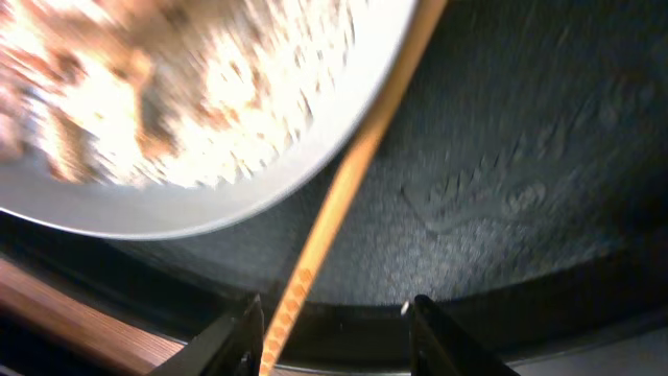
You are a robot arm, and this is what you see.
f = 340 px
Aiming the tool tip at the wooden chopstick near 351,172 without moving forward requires 0.7 centimetres right and 2.9 centimetres up.
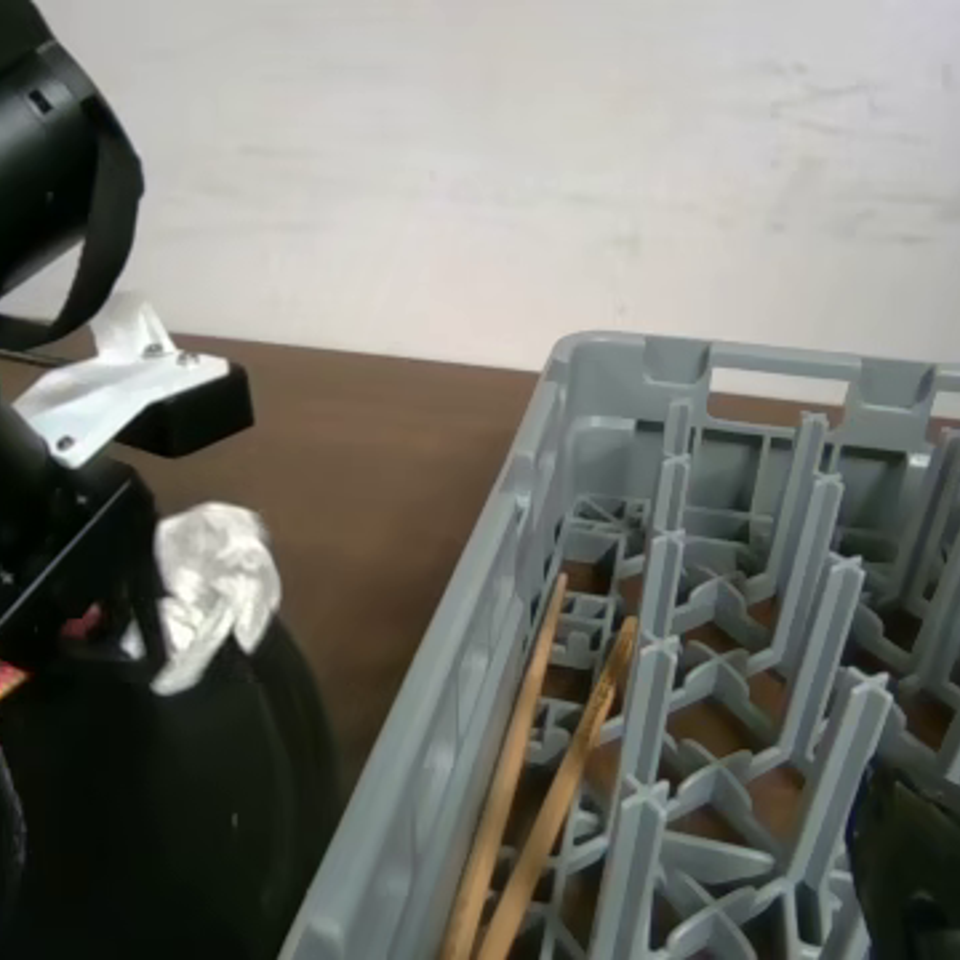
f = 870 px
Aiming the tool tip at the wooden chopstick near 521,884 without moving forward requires 2.8 centimetres right and 13.7 centimetres down.
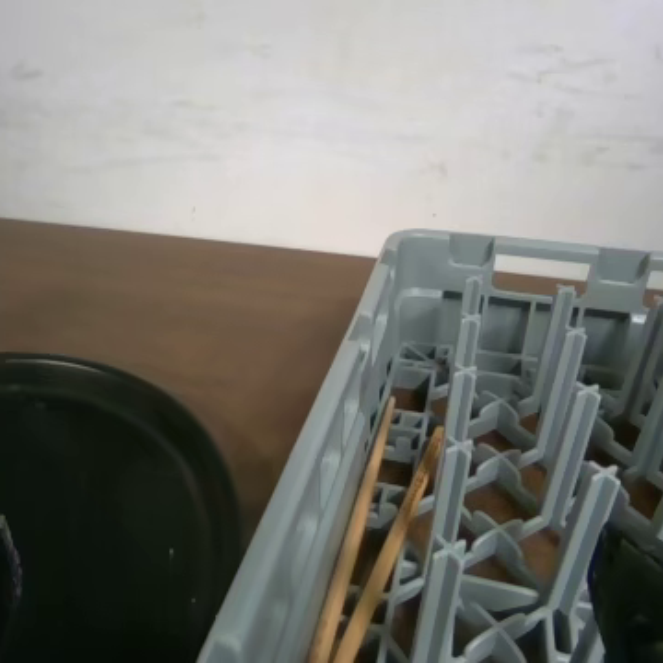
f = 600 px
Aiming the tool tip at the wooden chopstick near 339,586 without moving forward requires 1.9 centimetres right and 13.7 centimetres down.
